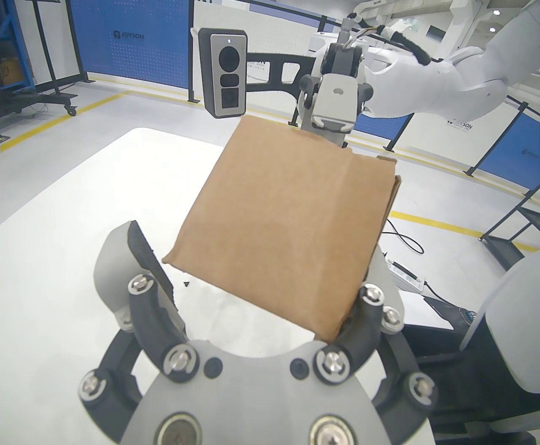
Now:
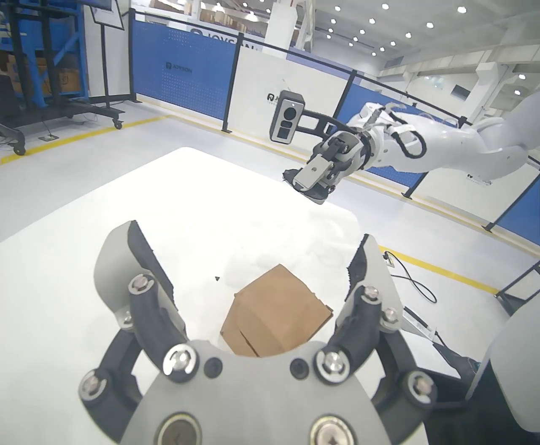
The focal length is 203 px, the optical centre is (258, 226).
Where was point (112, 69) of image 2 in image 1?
[55, 49]
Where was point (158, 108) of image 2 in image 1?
[114, 84]
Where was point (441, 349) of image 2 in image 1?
[432, 303]
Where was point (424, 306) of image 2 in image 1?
[412, 258]
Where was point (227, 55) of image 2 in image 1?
[180, 13]
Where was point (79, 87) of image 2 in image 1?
[22, 76]
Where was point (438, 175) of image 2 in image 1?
[418, 123]
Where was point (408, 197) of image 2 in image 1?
[390, 150]
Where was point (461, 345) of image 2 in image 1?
[450, 291]
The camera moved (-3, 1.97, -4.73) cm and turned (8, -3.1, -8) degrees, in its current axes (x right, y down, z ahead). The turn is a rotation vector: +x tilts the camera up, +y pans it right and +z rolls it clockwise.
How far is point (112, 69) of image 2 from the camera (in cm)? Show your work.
Same point in image 1: (55, 49)
Lens distortion: too large to triangulate
Estimated depth: about 246.9 cm
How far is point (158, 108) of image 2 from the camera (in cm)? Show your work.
Same point in image 1: (114, 84)
Lens distortion: too large to triangulate
Estimated depth: about 305.3 cm
